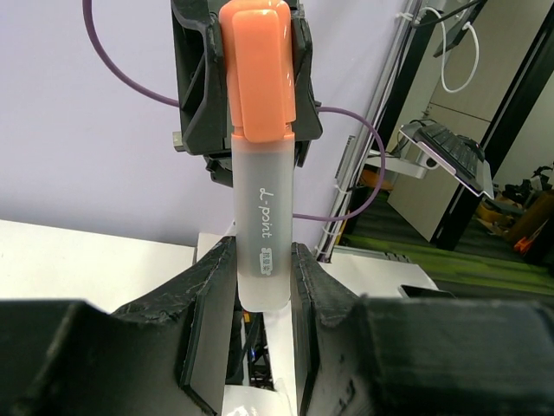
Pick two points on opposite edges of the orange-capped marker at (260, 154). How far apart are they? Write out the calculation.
Actual size: about 2.3 cm
Edge pixels: (232, 156), (294, 152)
Size in pixels = sqrt((294 - 232)^2 + (156 - 152)^2) = 62 px
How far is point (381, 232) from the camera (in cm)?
311.7
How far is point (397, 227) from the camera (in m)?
3.33
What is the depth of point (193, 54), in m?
0.19
